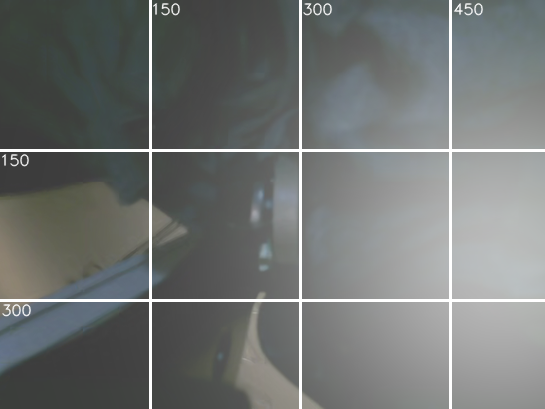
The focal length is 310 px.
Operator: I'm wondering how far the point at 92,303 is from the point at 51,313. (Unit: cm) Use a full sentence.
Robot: The point at 51,313 and the point at 92,303 sit about 2.6 cm from each other.
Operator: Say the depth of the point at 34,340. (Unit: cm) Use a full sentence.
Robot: The point at 34,340 appears at a camera distance of 22.9 cm.
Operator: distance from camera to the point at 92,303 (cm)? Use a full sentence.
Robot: The distance between the lens and the point at 92,303 is 26.4 cm.
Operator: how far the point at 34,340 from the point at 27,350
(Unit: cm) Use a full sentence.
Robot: The direct distance between the point at 34,340 and the point at 27,350 works out to 0.8 cm.
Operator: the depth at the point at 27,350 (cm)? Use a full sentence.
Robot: From the lens, the point at 27,350 is about 22.2 cm away.
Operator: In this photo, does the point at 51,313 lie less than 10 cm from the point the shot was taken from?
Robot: no
